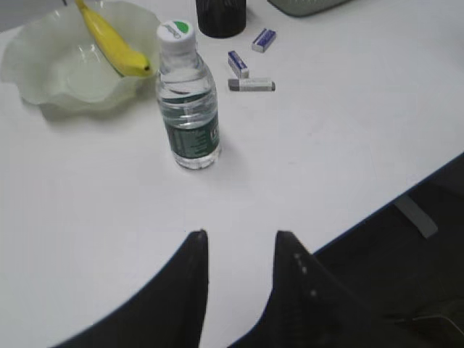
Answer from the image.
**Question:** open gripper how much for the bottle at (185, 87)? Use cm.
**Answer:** Best guess: 5.4 centimeters.

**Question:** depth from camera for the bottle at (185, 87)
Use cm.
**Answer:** Depth: 31.4 centimeters.

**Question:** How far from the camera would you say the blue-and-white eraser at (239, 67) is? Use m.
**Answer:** It's 0.490 meters away.

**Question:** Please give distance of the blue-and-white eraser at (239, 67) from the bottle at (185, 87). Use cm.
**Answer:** 19.4 centimeters or so.

